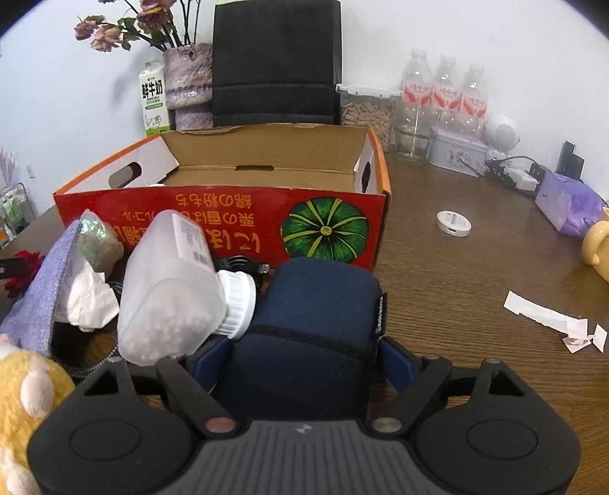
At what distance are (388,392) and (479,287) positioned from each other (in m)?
0.131

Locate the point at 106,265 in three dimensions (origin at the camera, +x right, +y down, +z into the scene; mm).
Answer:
(-166, -8, 195)

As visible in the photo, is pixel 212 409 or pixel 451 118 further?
pixel 451 118

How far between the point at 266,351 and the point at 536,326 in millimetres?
214

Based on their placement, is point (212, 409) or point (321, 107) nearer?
point (212, 409)

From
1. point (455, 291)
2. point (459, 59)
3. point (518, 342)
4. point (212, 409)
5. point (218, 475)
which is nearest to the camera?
point (218, 475)

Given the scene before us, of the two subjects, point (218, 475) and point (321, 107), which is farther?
point (321, 107)

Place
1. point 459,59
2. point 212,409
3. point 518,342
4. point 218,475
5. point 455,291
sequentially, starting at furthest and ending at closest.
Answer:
point 459,59, point 455,291, point 518,342, point 212,409, point 218,475

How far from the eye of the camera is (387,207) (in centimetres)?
17.3

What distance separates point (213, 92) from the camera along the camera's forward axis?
471 millimetres

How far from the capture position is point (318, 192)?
0.170 metres

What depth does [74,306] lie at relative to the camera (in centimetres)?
13.8

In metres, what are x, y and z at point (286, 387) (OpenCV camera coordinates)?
(-0.007, 0.044, 0.105)

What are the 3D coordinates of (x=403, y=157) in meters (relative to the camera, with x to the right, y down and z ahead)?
(0.173, -0.208, 0.447)

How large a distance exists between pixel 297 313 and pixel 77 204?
24.3 centimetres

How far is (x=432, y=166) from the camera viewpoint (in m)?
0.439

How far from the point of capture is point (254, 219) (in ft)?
0.623

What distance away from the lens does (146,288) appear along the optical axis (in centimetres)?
12.1

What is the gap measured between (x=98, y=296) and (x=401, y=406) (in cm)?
18.7

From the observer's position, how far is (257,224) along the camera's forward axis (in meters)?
0.193

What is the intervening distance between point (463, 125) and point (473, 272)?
405 millimetres

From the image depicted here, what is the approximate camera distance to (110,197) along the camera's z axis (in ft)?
0.625

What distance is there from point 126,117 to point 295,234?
860 millimetres
